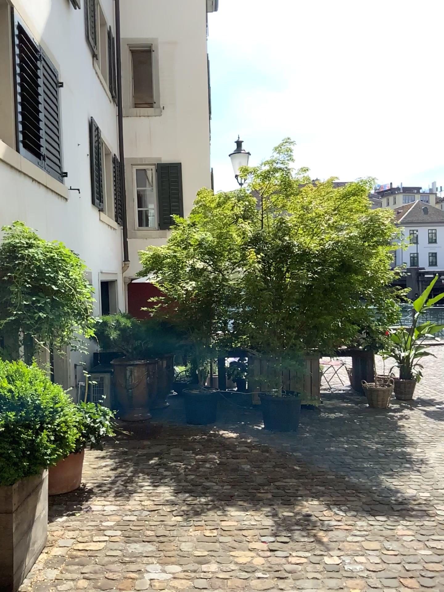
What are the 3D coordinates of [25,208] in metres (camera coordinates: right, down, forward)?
(-1.90, -0.83, 4.75)

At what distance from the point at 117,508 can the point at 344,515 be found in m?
1.58

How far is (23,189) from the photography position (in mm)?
4730

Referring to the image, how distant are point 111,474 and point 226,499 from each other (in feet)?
3.73

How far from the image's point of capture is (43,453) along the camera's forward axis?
8.43 ft

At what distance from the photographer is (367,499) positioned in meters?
3.66

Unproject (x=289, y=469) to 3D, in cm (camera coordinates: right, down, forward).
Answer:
(58, 154, 434)

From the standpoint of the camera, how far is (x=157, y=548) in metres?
2.92

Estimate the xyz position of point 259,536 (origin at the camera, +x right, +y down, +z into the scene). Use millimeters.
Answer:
(225, 1510, 3070)

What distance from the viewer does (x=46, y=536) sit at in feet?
9.82

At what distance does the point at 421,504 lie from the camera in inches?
142

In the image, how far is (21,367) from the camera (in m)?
2.70

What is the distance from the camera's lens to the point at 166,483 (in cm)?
398

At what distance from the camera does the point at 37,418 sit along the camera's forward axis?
255 cm
